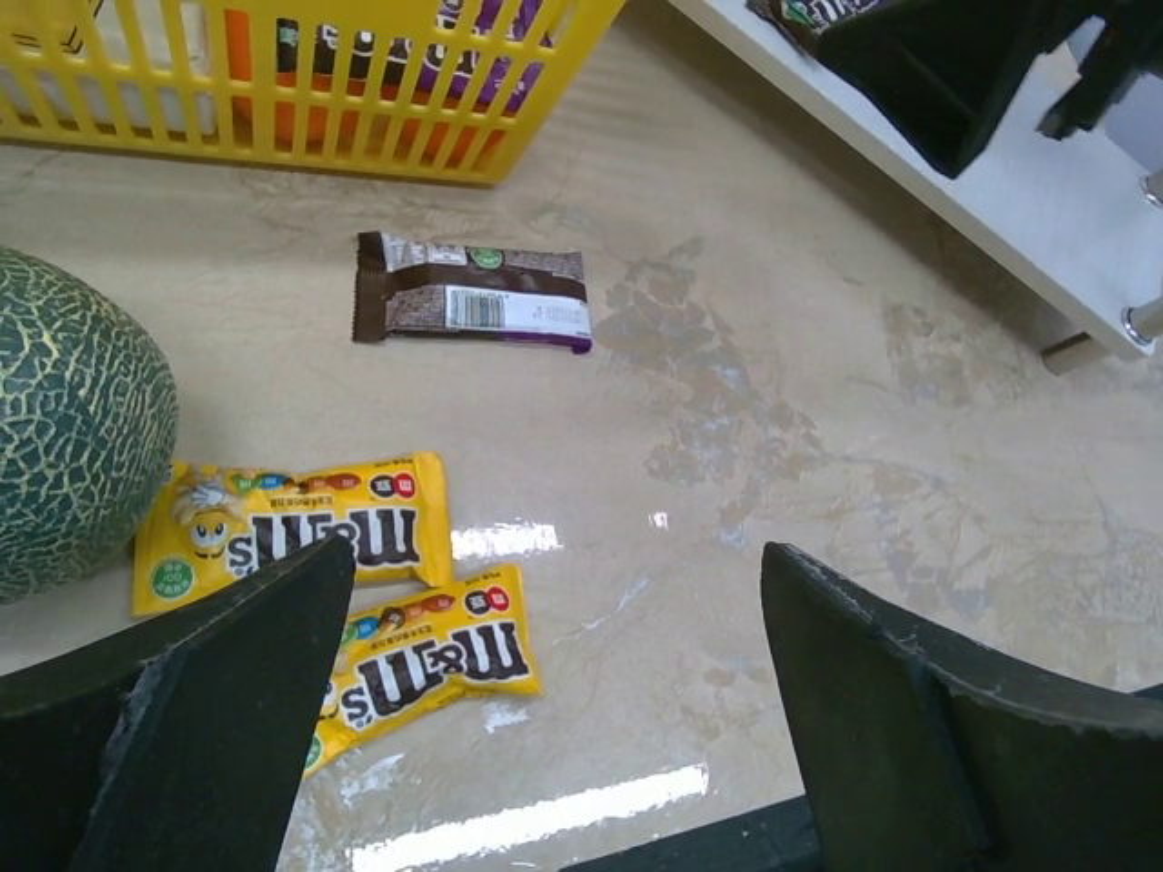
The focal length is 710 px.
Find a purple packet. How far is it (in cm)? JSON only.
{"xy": [402, 49], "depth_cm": 30.5}
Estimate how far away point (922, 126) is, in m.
0.255
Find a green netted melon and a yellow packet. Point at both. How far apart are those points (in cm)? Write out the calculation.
Green netted melon: pixel (86, 382), depth ≈ 21.1 cm
Yellow packet: pixel (422, 653), depth ≈ 29.7 cm
Offset across the image ≈ 13.4 cm
Depth offset = 29.7 − 21.1 = 8.6 cm
Distance = √(offset across the image² + depth offset²) = √(13.4² + 8.6²) = 15.9 cm
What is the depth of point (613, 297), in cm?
42.4
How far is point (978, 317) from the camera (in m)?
0.545
